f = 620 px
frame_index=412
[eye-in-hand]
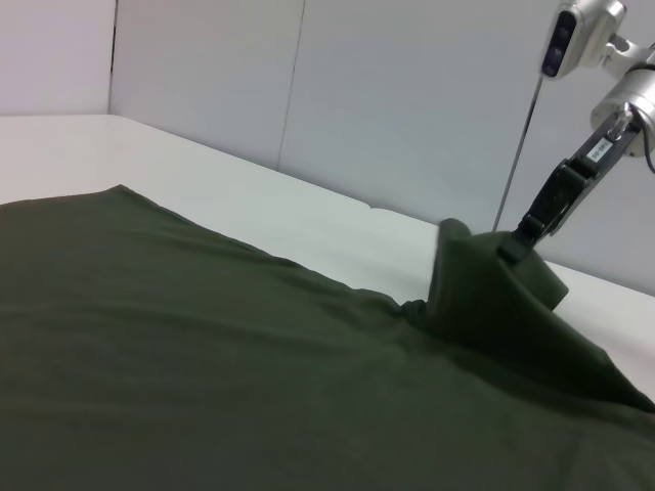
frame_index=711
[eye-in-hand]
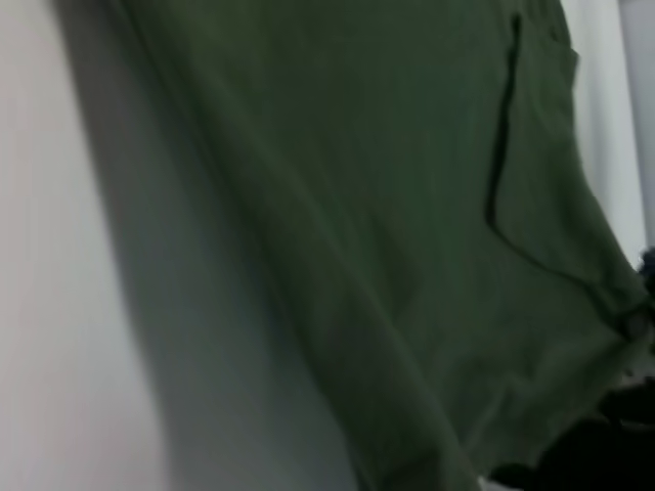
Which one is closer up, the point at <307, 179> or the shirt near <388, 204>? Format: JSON {"answer": "point at <307, 179>"}
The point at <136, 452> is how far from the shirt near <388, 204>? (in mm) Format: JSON {"answer_mm": 172}
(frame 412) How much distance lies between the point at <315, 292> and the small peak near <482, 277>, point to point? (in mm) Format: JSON {"answer_mm": 157}
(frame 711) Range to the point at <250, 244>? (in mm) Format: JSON {"answer_mm": 226}
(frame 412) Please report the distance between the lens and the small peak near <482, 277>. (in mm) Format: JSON {"answer_mm": 517}
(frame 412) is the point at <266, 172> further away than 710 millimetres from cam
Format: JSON {"answer": true}
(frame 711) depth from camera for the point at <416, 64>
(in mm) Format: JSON {"answer_mm": 341}
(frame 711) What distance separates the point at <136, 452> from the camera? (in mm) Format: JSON {"answer_mm": 186}
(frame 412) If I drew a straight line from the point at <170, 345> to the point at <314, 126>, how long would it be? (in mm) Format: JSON {"answer_mm": 590}
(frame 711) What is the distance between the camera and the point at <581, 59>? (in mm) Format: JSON {"answer_mm": 623}
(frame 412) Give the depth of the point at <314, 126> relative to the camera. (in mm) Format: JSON {"answer_mm": 979}
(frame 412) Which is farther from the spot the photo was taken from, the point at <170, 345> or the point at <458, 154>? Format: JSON {"answer": "point at <458, 154>"}
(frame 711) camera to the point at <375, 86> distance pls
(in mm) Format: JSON {"answer_mm": 309}
